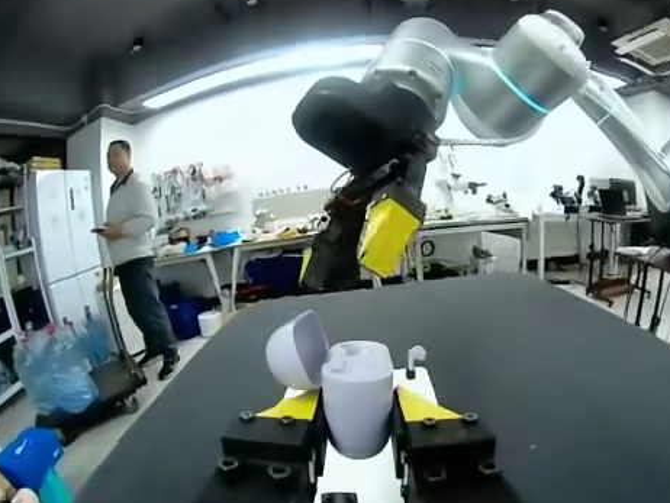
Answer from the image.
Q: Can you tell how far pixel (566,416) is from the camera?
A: Depth: 18.8 centimeters.
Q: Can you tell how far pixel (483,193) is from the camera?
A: Depth: 253.8 centimeters.
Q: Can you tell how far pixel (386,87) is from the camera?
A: Depth: 24.5 centimeters.
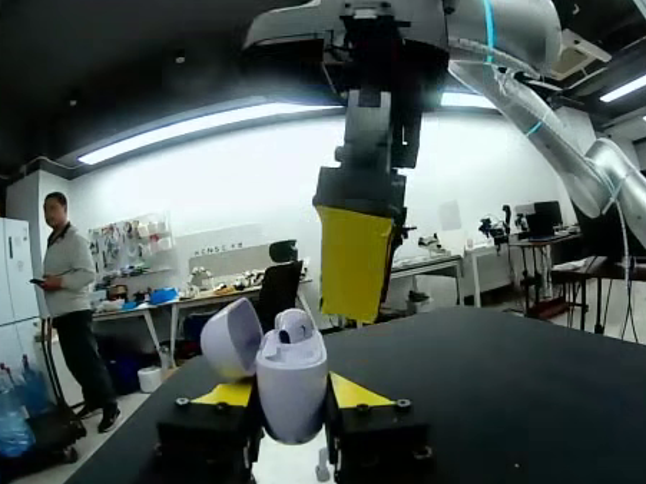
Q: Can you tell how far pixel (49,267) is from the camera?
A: Depth: 138.1 centimeters.
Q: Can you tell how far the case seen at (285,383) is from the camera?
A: Depth: 9.0 centimeters.
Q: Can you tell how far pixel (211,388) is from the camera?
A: Depth: 42.2 centimeters.
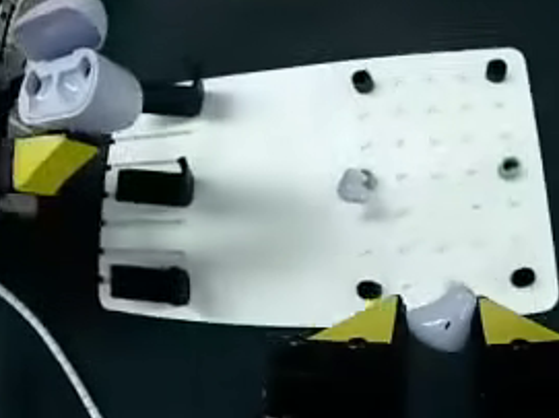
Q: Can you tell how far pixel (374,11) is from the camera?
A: Depth: 27.1 centimeters.
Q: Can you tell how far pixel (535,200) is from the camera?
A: Depth: 20.4 centimeters.
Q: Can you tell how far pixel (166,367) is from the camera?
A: Depth: 28.0 centimeters.
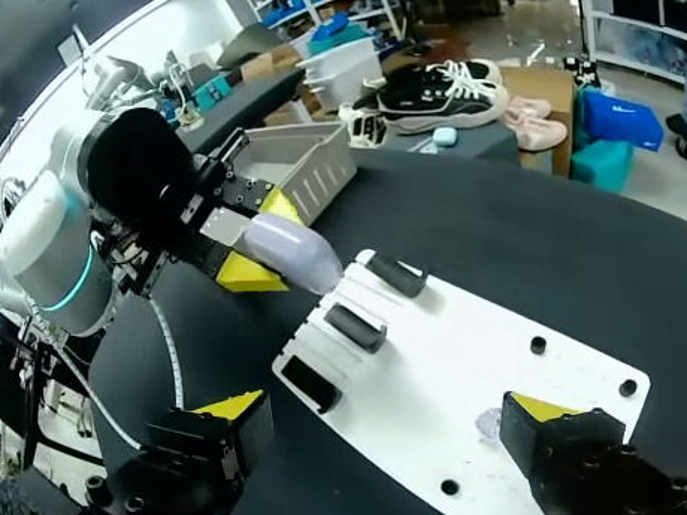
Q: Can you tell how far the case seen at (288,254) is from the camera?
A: Depth: 14.8 centimeters.
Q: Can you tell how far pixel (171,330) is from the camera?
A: Depth: 42.9 centimeters.
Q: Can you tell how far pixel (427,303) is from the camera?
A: Depth: 26.2 centimeters.
